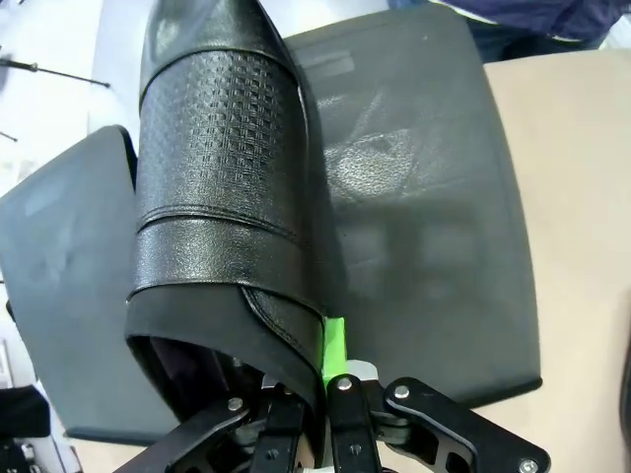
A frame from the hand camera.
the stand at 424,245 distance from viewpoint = 19 cm
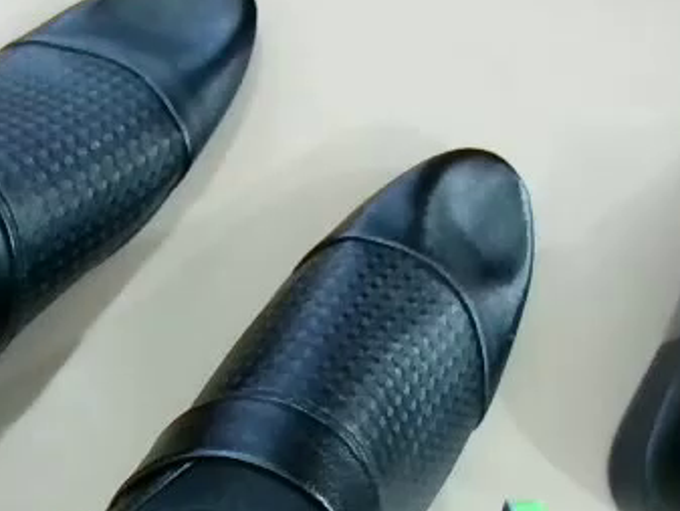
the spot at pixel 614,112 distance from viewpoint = 32 cm
